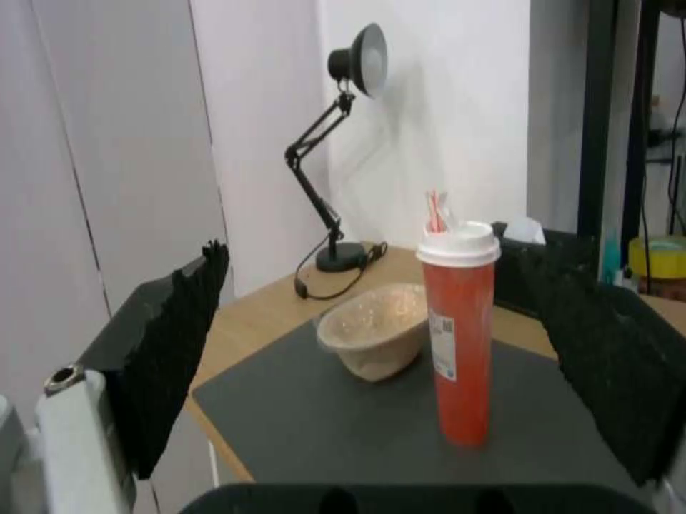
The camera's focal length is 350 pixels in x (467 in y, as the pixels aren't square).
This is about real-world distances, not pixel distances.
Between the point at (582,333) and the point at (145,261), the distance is 49 inches.
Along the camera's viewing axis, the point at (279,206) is 50 inches out.
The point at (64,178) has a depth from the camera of 37 inches.
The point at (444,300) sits 15 inches from the camera.
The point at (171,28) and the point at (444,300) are 44 inches apart.
